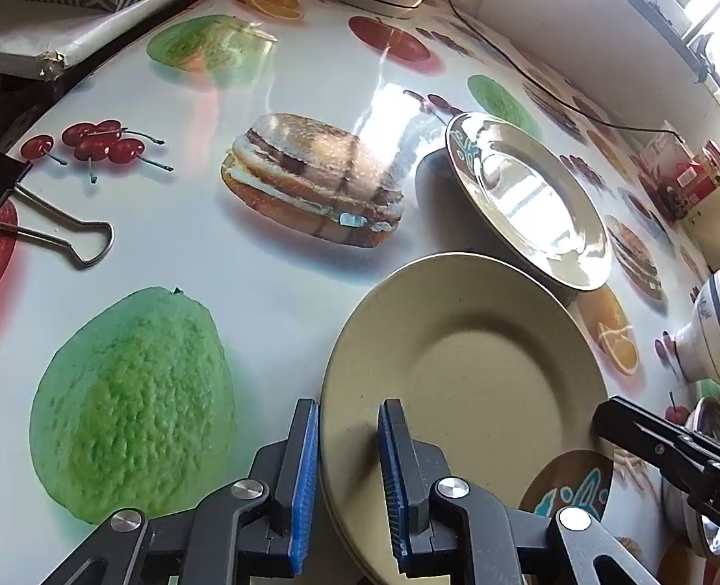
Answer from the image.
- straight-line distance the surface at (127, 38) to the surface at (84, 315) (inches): 10.2
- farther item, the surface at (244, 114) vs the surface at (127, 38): surface at (127, 38)
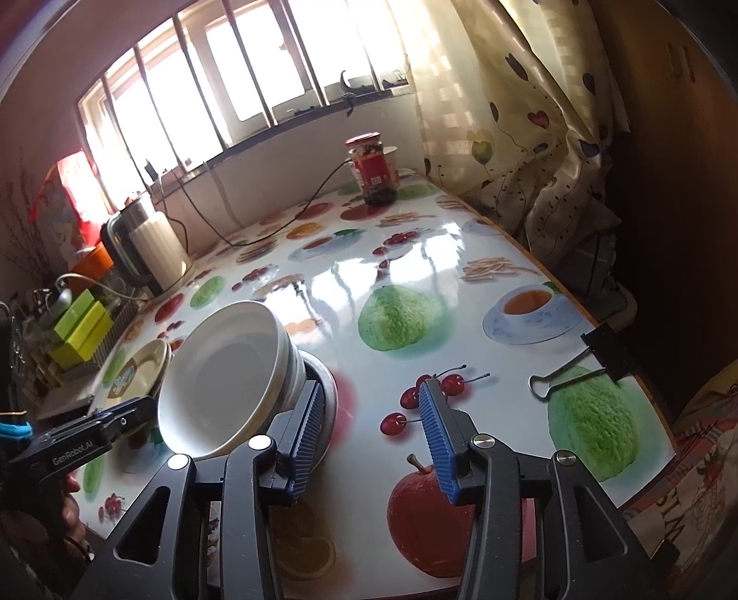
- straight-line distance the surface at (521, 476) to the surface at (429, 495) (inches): 4.0
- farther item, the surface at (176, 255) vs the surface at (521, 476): surface at (176, 255)
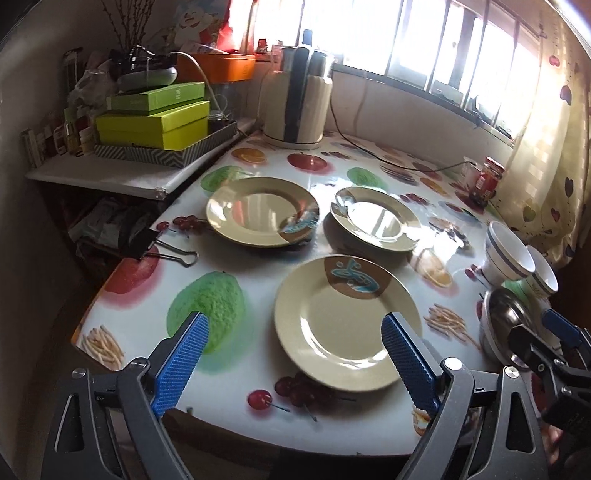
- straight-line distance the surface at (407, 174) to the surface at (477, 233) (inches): 9.0
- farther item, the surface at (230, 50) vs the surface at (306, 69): surface at (230, 50)
